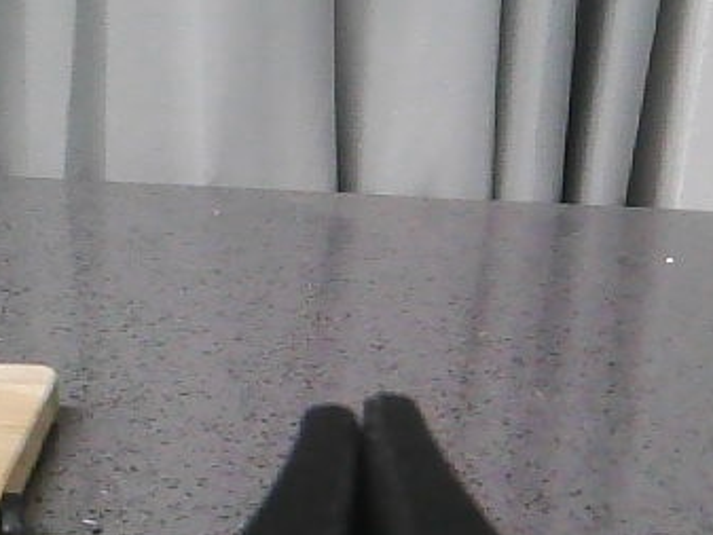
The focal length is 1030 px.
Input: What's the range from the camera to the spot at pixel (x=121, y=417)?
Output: 15.3 in
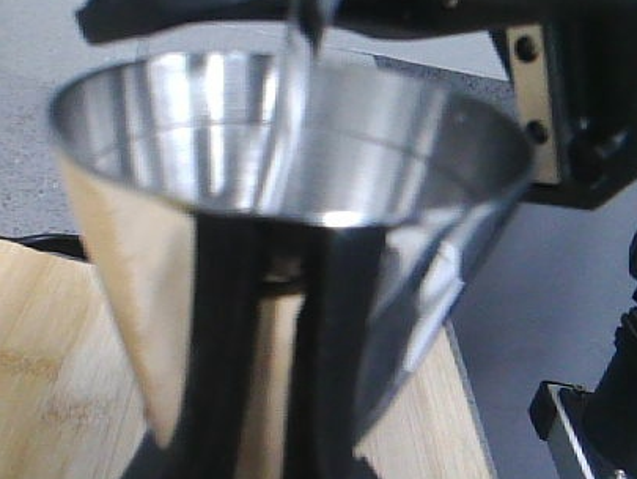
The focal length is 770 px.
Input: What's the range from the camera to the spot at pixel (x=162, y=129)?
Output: 4.7 in
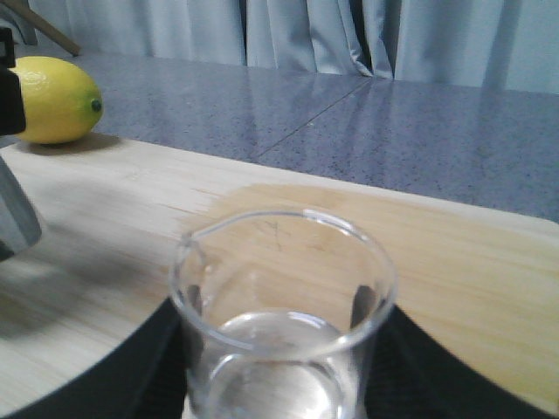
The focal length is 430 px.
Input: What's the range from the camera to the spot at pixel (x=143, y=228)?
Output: 8.7 in
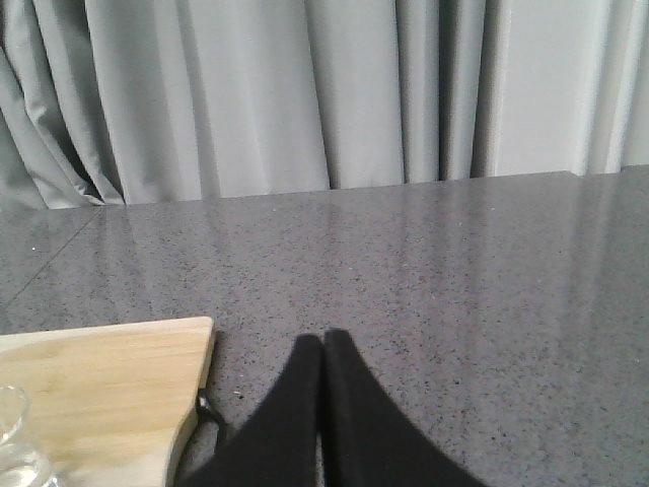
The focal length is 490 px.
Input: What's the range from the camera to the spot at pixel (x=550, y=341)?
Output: 14.8 in
